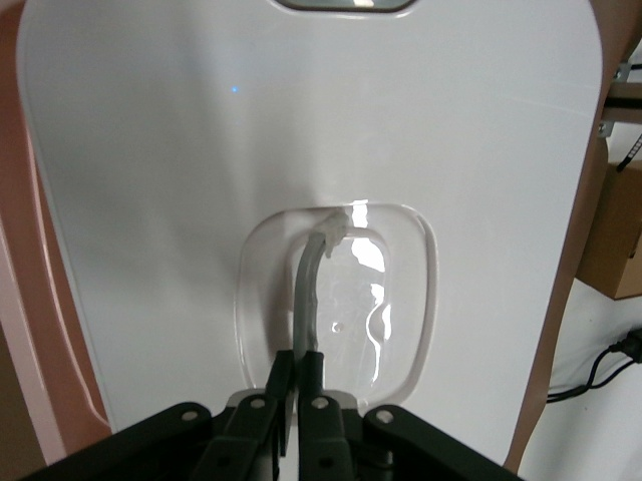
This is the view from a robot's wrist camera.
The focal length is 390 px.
### Next: point (x=133, y=336) or point (x=435, y=374), which is closer to the camera?
Of point (x=133, y=336) and point (x=435, y=374), the lower depth value goes to point (x=133, y=336).

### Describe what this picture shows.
A black gripper reaches over a clear, shallow dish with rounded corners on a glossy white board, with a pinkish-brown object to the left and a cardboard box and black cables to the right.

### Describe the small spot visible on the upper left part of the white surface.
a tiny bright blue dot

### Guess how far the point @ (x=353, y=326) is from the lens.
The camera sees the point @ (x=353, y=326) at a depth of 23.0 cm.

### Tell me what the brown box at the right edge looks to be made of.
cardboard

### Where along the depth axis is the point @ (x=312, y=281), counting from the camera?
In camera coordinates, the point @ (x=312, y=281) has a depth of 16.8 cm.

